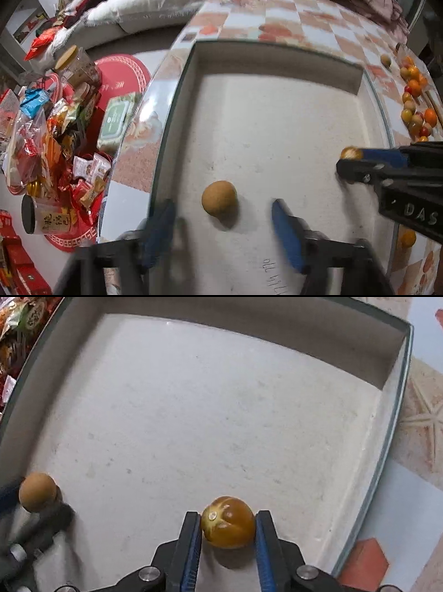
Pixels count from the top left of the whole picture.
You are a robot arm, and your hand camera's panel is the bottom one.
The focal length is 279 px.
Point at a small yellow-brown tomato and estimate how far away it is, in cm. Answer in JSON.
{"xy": [228, 521], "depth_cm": 11.2}
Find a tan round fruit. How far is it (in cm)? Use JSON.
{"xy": [37, 492], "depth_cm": 13.9}
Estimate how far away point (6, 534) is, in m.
0.164
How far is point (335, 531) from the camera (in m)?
0.121
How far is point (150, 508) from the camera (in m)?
0.141
